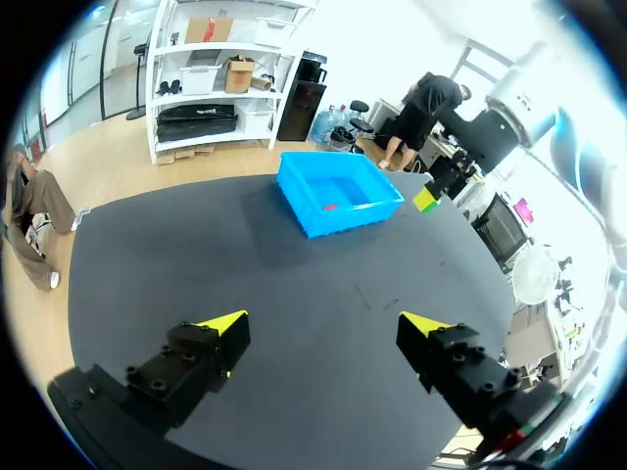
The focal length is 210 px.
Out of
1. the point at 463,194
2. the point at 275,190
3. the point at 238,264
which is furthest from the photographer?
the point at 463,194

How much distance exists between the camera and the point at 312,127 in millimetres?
2055

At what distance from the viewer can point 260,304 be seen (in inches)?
10.21

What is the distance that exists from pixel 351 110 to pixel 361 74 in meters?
0.489

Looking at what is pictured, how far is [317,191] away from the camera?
0.432 m

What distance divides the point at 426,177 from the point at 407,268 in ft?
1.876

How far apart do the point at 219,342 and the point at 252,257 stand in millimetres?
237

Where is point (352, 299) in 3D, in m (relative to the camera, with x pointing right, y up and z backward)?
(0.046, -0.093, -0.312)

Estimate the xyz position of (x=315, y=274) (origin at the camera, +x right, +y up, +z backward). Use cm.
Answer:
(-1.1, -5.4, -31.8)

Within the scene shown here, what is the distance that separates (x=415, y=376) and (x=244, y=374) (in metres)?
0.262

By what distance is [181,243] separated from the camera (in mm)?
263

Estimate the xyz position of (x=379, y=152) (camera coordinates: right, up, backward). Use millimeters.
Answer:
(786, 1209, -2598)

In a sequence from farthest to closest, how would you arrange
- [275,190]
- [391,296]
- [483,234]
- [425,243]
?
[483,234] > [425,243] > [275,190] > [391,296]

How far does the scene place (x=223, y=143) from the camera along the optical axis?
62.24 inches

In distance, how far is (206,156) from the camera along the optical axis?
1417 mm

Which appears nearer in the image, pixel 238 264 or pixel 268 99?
pixel 238 264

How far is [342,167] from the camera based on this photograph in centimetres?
47.6

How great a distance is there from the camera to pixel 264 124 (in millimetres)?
1565

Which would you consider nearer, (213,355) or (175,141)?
(213,355)

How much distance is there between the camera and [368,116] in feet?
7.904

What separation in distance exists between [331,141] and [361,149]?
0.576m

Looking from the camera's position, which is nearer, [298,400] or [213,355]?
[213,355]

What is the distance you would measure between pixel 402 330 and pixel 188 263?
28.1cm
